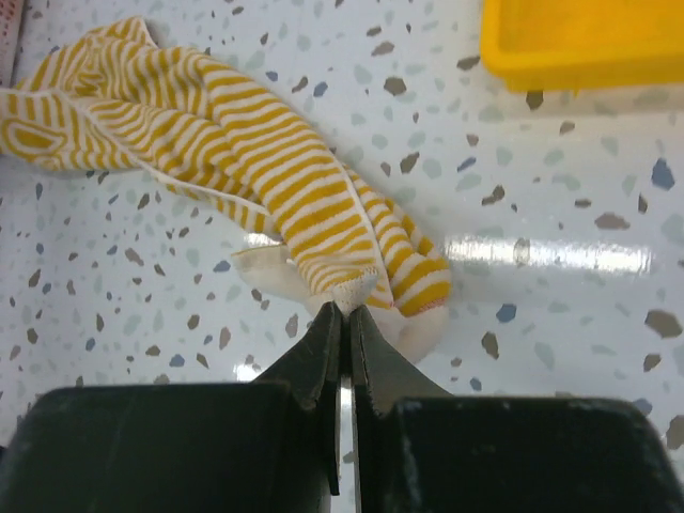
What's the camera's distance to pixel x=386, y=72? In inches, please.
14.3 inches
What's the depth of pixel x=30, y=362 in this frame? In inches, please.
19.0 inches
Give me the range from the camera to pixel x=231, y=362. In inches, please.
15.1 inches
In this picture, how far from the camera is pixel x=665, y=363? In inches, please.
10.6 inches
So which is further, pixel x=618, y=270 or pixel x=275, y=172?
Pixel x=275, y=172
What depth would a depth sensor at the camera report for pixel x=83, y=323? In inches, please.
18.0 inches
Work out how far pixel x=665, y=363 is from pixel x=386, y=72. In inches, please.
11.9 inches
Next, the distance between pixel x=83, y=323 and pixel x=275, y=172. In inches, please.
11.4 inches
